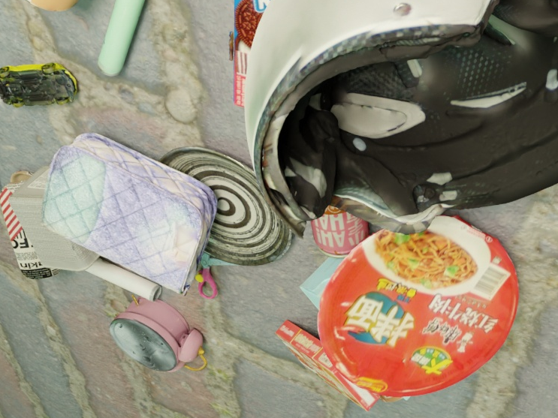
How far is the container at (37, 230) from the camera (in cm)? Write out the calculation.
Opposite edges: (25, 179), (77, 271)
Actual size ≈ 13.9 cm
Size in the image = sqrt((77 - 25)^2 + (271 - 179)^2) = 106 px
Focal length ≈ 690 px
Depth = focal length * actual size / size in the image = 690 * 13.9 / 106 = 90.5 cm
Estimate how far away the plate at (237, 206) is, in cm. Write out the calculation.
Opposite edges: (187, 147), (263, 264)
Actual size ≈ 16.1 cm
Size in the image = sqrt((263 - 187)^2 + (264 - 147)^2) = 140 px
Depth = focal length * actual size / size in the image = 690 * 16.1 / 140 = 79.4 cm
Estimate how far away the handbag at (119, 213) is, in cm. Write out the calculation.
Opposite edges: (49, 167), (205, 245)
Actual size ≈ 19.9 cm
Size in the image = sqrt((205 - 49)^2 + (245 - 167)^2) = 174 px
Depth = focal length * actual size / size in the image = 690 * 19.9 / 174 = 78.9 cm
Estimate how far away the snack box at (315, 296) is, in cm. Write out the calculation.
Opposite edges: (325, 259), (392, 401)
Actual size ≈ 17.2 cm
Size in the image = sqrt((392 - 325)^2 + (401 - 259)^2) = 157 px
Depth = focal length * actual size / size in the image = 690 * 17.2 / 157 = 75.6 cm
